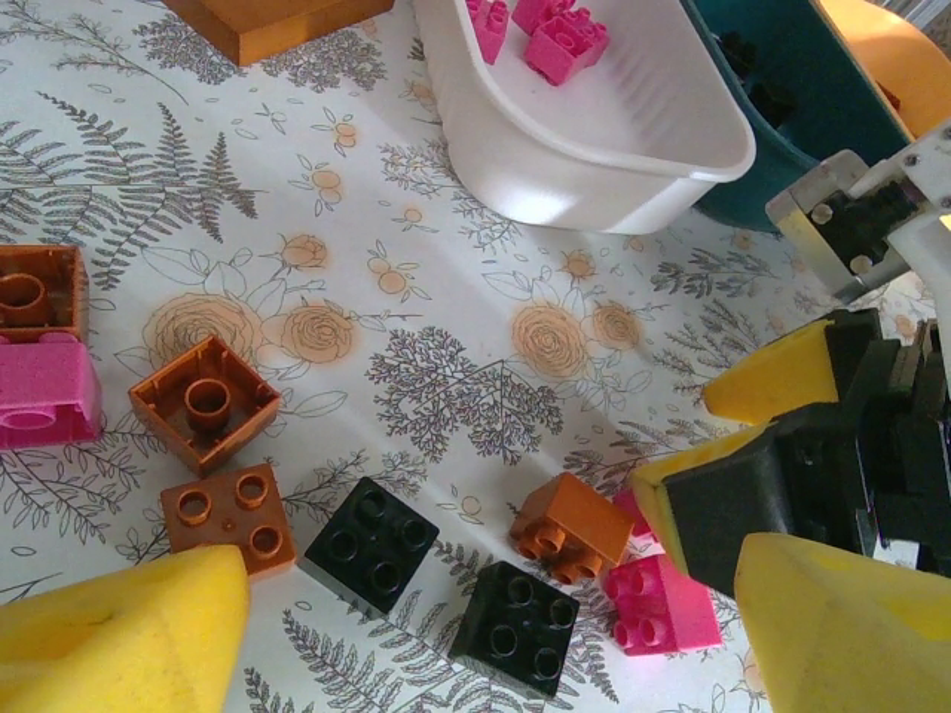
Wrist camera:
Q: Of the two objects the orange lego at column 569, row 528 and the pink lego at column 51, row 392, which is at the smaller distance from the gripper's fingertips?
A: the orange lego
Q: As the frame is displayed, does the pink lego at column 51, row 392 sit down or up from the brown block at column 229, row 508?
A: up
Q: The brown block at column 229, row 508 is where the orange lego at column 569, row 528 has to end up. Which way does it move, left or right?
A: left
